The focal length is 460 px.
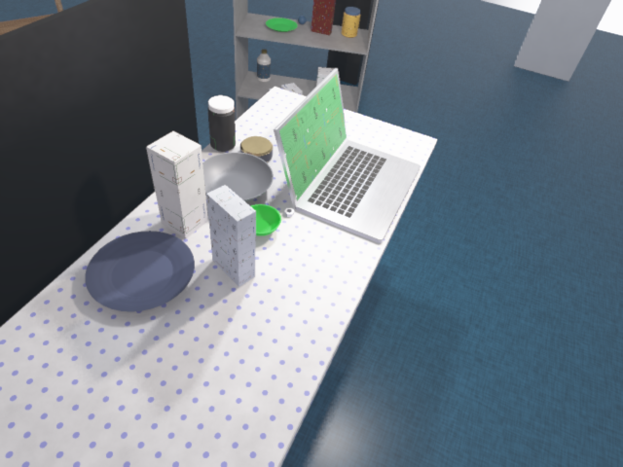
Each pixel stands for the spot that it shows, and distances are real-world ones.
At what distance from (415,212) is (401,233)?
7.07 inches

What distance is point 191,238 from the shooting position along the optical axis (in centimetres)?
97.8

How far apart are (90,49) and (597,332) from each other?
2.052 meters

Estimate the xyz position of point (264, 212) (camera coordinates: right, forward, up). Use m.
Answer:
(-0.106, 1.034, 0.047)

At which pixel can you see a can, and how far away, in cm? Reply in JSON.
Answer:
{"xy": [257, 147], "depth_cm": 116.8}

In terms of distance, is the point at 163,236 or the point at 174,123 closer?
the point at 163,236

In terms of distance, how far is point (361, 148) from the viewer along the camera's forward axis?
1.249 meters

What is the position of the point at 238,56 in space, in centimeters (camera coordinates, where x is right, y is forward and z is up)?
(-34.9, 217.6, 83.9)

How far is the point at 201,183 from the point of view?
93.0 centimetres

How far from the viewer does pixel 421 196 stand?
7.738ft

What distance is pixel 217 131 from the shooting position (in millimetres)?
1149

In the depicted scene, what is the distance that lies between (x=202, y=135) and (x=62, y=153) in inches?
54.60

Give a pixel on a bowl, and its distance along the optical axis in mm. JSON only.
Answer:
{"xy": [238, 174], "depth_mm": 1134}

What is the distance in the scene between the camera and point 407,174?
3.894 feet

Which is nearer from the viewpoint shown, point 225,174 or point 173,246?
point 173,246

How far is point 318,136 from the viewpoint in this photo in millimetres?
1113

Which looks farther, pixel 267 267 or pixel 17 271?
pixel 17 271

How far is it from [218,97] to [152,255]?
1.456 ft

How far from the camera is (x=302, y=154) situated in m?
1.052

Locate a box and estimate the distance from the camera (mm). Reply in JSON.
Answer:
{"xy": [178, 183], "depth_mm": 869}
